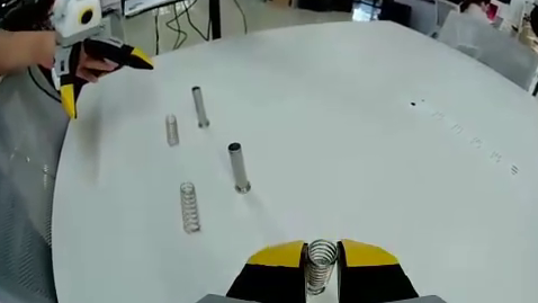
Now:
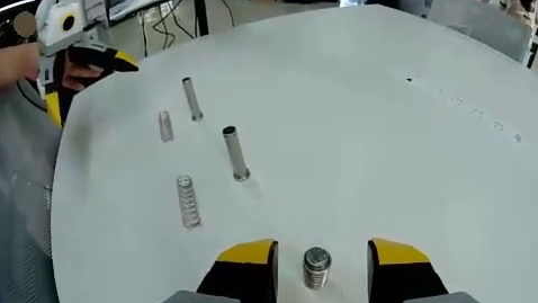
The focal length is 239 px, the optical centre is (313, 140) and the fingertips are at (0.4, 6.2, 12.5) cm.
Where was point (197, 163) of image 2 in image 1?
[200, 171]
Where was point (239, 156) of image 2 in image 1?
[241, 170]
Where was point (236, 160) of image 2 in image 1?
[239, 174]
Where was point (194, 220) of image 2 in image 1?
[194, 226]
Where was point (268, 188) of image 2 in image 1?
[267, 202]
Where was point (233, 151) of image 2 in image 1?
[236, 165]
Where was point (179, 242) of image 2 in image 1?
[179, 246]
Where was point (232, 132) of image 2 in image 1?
[237, 149]
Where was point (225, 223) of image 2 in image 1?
[224, 231]
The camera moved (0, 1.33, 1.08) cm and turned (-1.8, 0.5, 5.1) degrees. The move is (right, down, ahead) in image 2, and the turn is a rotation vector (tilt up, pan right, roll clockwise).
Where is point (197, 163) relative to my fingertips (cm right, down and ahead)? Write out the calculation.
Match in image 1: (200, 171)
Lens distortion: too large to triangulate
Depth by eye ≈ 23.1 cm
Right of the camera ≈ -12.3 cm
Down from the camera ≈ 2.5 cm
From the fingertips = (right, down, depth) - fingertips = (-12.3, 2.5, 23.1) - (0.4, 6.2, 12.5) = (-12.7, -3.7, 10.6) cm
Would the fingertips close on that exact spot? no
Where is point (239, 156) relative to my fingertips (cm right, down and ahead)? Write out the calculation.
Match in image 1: (241, 170)
Lens distortion: too large to triangulate
Depth by eye ≈ 20.2 cm
Right of the camera ≈ -6.5 cm
Down from the camera ≈ 1.4 cm
From the fingertips = (right, down, depth) - fingertips = (-6.5, 1.4, 20.2) - (0.4, 6.2, 12.5) = (-6.9, -4.8, 7.7) cm
Would the fingertips close on that exact spot? no
